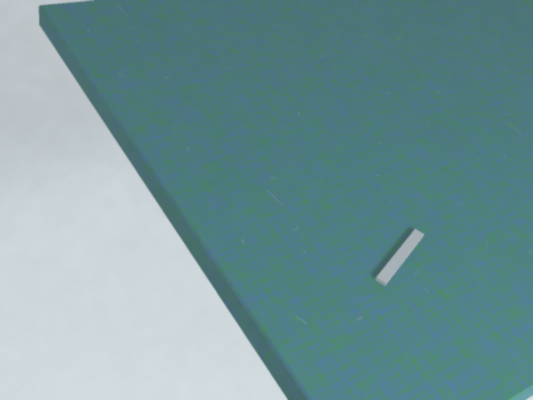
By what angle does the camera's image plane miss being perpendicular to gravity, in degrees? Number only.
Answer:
48
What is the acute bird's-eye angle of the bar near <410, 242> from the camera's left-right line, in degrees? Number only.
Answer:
55
